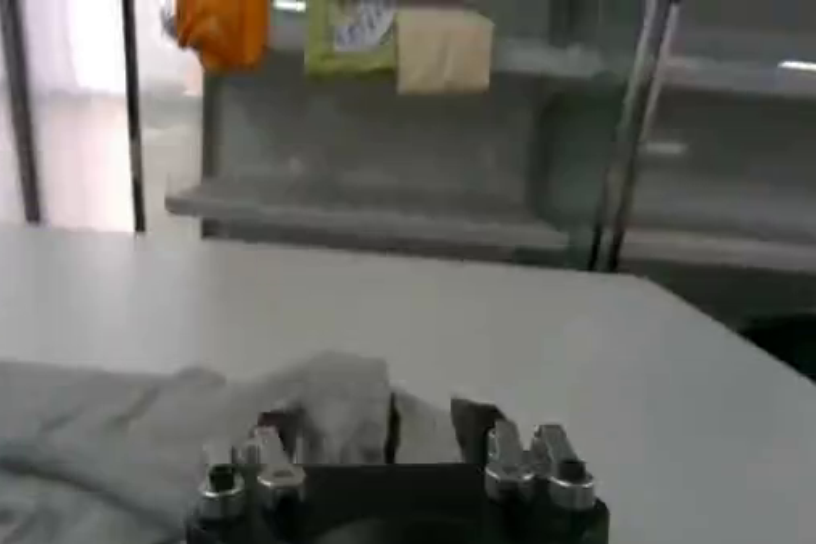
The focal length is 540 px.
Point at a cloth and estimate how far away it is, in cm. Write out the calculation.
Position in the image: (445, 36)
Endpoints: (398, 50), (491, 50)
Size in the image = 491 - 398 = 93 px
Physical size: about 18.8 cm
Depth = focal length * physical size / size in the image = 540 * 18.8 / 93 = 109.2 cm
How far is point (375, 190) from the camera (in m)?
1.45
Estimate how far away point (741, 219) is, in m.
1.51
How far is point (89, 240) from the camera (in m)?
0.61
